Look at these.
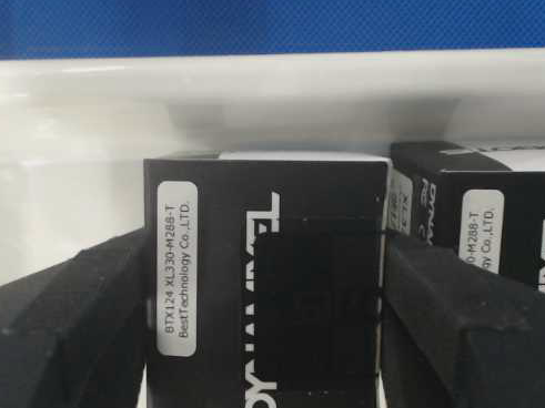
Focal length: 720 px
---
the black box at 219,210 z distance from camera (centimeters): 14
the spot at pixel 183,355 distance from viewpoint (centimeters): 14
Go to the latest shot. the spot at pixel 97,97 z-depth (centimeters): 16
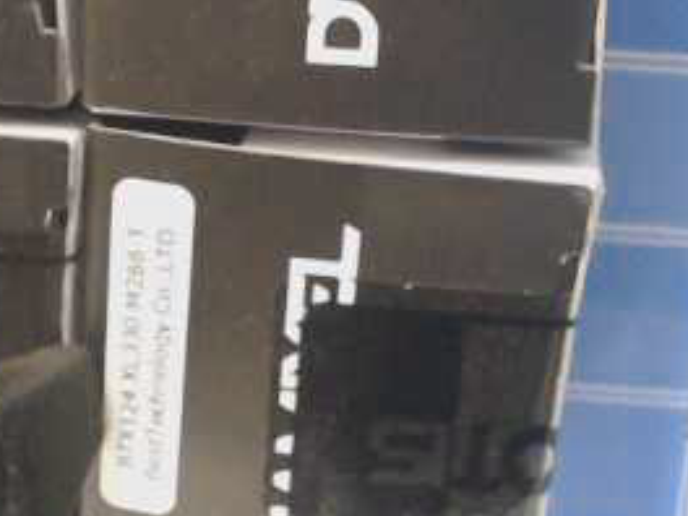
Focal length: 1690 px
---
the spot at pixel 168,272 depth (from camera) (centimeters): 16
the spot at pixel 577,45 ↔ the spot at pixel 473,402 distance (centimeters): 4
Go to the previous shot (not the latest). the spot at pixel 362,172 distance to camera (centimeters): 14
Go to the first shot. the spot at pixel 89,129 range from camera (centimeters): 18
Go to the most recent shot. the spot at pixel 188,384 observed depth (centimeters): 16
